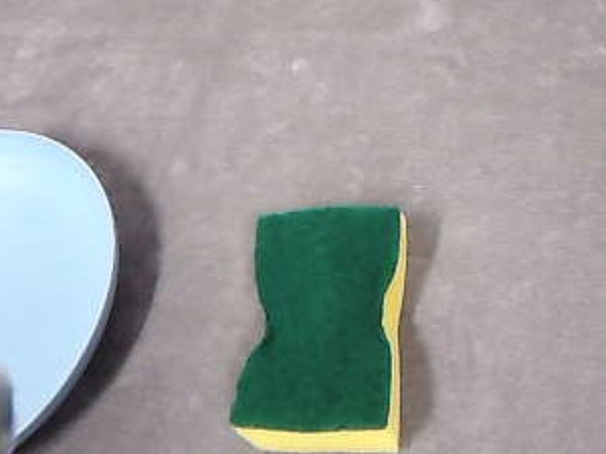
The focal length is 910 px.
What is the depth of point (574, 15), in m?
0.453
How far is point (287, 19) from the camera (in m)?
0.514
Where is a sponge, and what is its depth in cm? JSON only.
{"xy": [318, 390], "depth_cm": 36.1}
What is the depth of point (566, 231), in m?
0.398
